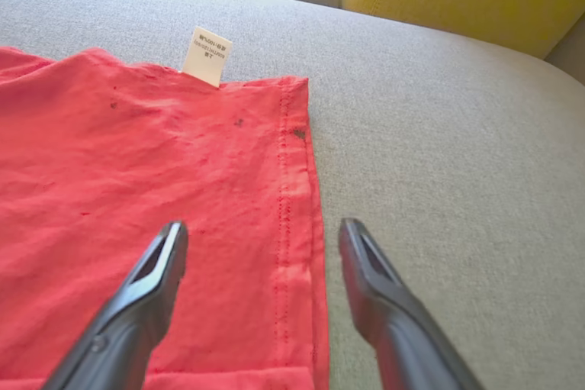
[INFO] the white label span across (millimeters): 24
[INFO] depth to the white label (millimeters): 241
